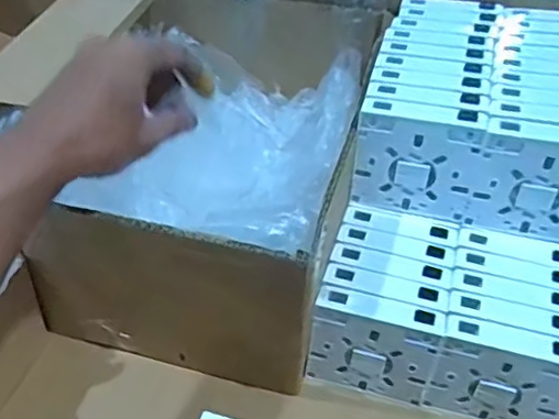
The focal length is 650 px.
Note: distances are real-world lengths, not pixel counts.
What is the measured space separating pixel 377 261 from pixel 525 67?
190mm

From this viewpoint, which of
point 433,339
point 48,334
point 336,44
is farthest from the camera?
point 336,44

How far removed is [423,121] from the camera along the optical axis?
461 millimetres

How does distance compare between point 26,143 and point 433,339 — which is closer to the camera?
point 26,143

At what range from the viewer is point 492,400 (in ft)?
1.519

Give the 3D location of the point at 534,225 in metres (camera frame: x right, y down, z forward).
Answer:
(0.185, 0.012, 0.491)

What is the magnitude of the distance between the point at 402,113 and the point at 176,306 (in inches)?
8.22

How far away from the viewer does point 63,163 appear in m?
0.334

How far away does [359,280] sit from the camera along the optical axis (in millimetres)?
461

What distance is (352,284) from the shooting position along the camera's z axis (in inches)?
18.05

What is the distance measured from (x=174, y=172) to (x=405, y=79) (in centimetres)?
20.6

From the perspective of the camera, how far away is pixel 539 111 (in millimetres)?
468

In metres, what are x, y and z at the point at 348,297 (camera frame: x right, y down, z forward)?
(0.046, 0.060, 0.447)

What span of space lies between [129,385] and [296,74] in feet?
1.164

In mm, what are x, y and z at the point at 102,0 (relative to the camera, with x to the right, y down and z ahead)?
(-177, -209, 637)

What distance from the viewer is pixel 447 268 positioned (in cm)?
47.2

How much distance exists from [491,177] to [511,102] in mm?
55

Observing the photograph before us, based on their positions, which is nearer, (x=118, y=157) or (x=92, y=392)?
(x=118, y=157)

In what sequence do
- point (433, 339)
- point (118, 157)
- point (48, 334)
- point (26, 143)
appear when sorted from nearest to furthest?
point (26, 143) < point (118, 157) < point (433, 339) < point (48, 334)

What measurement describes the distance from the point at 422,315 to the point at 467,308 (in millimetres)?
32

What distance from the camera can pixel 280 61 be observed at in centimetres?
66.4

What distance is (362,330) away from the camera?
0.449 m

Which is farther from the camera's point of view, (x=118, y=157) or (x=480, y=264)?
(x=480, y=264)
